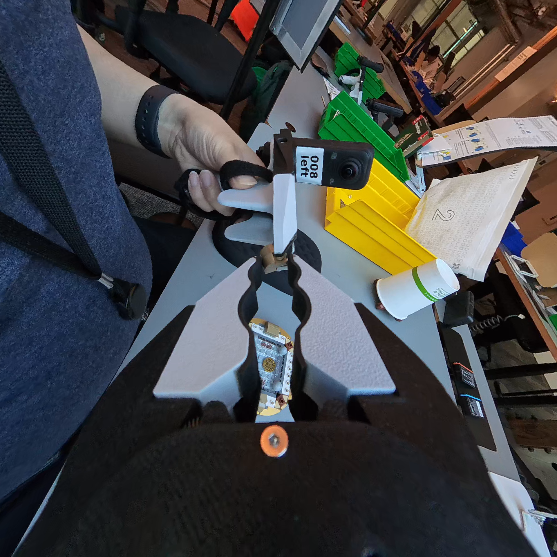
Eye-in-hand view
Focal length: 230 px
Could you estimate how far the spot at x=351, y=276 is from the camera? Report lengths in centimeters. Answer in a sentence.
Relative to the camera, the spot at x=351, y=276 sits at a depth of 46.6 centimeters.
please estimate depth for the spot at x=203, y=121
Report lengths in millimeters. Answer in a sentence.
The distance from the camera to the spot at x=203, y=121 is 209 millimeters.
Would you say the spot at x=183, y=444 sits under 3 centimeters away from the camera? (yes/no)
No
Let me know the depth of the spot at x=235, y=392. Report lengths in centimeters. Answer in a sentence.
Looking through the camera, the spot at x=235, y=392 is about 7.1 centimeters away.
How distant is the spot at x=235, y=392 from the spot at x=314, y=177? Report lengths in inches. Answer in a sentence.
The actual distance between the spot at x=314, y=177 and the spot at x=235, y=392 is close to 9.8 inches.
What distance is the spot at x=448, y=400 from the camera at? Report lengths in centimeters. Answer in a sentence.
The camera sees the spot at x=448, y=400 at a depth of 6.2 centimeters.
